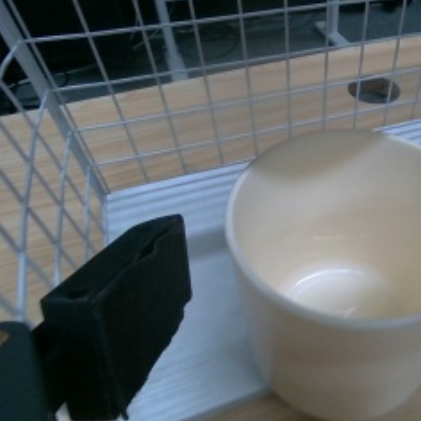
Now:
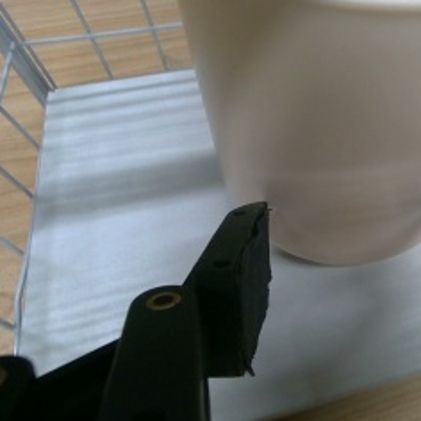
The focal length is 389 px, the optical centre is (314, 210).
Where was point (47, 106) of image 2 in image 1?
[107, 204]
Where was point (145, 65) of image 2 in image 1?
[168, 169]
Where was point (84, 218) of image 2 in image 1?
hidden
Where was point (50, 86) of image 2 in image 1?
[105, 190]
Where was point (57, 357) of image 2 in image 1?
hidden
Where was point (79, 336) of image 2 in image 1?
hidden
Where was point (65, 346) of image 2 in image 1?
hidden
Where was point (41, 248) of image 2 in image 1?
hidden
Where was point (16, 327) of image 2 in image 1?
hidden
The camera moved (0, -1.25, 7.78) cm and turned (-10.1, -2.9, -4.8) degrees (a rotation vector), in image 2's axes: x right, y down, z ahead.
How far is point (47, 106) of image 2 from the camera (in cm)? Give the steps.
Match in image 1: (107, 204)
Lens distortion: small
With the camera's turn undone = (107, 204) rotated by (10.1, 2.9, 4.8) degrees = (131, 119)
Disparity in x = 131 − 47 = 84 px
Pixels from centre = 131 − 314 = -183 px
Depth = (focal length × move right − pixels from centre × move ahead) ÷ disparity = (389 × 0 − (-183) × 7.78) ÷ 84 = (0 − (-1423.74)) ÷ 84 = 1423.74 ÷ 84 = 16.9 cm
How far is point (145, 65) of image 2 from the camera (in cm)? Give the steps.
Match in image 1: (168, 169)
Lens distortion: small
With the camera's turn undone = (168, 169) rotated by (10.1, 2.9, 4.8) degrees = (192, 87)
Disparity in x = 192 − 145 = 47 px
Pixels from centre = 192 − 314 = -122 px
Depth = (focal length × move right − pixels from centre × move ahead) ÷ disparity = (389 × 0 − (-122) × 7.78) ÷ 47 = (0 − (-949.16)) ÷ 47 = 949.16 ÷ 47 = 20.2 cm
